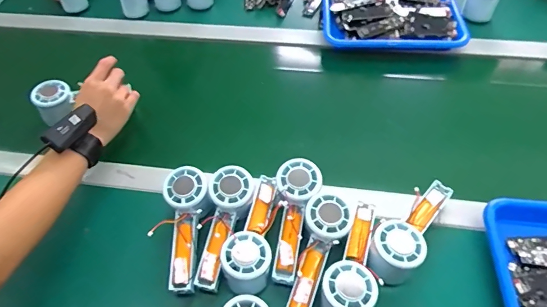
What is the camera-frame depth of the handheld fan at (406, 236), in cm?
49.7
